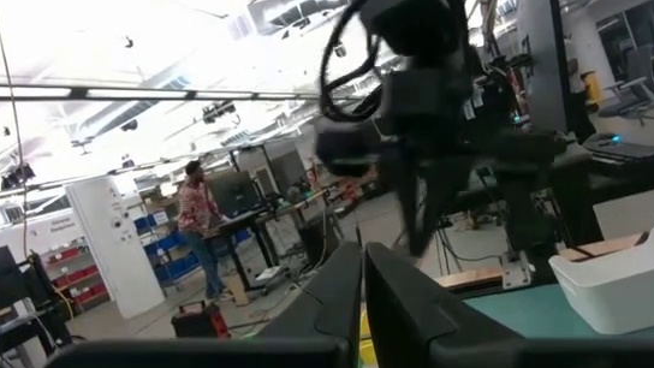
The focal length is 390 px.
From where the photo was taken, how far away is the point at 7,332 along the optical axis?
8.059 feet

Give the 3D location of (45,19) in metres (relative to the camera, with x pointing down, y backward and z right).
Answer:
(-1.276, -3.017, -2.191)

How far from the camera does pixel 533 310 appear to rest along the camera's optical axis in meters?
0.647

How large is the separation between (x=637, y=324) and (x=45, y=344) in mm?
3395

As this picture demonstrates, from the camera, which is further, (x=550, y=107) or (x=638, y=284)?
(x=550, y=107)

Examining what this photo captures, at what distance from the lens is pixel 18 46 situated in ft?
10.389

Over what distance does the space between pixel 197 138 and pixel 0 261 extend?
9.308ft

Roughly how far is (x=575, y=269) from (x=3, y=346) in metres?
3.168

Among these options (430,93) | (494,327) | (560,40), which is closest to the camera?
(494,327)

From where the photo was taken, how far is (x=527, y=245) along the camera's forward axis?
2.328ft

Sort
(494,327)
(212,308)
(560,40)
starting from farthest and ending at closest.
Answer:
(212,308)
(560,40)
(494,327)

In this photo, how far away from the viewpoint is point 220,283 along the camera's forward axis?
4.455m

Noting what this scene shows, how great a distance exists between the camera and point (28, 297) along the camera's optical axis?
2712 millimetres

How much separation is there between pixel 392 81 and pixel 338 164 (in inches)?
3.62

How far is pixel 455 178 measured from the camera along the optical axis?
0.302 metres

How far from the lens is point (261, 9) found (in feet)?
12.684

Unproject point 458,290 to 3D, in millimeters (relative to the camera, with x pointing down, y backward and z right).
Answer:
(226, -821, 280)

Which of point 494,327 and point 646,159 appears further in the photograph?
point 646,159

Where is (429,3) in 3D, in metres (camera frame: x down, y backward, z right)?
(-0.132, -0.286, 0.075)

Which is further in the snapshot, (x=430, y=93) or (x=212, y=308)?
(x=212, y=308)

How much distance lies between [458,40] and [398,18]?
0.236ft

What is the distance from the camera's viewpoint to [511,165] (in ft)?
1.002

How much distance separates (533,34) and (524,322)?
83.0 centimetres
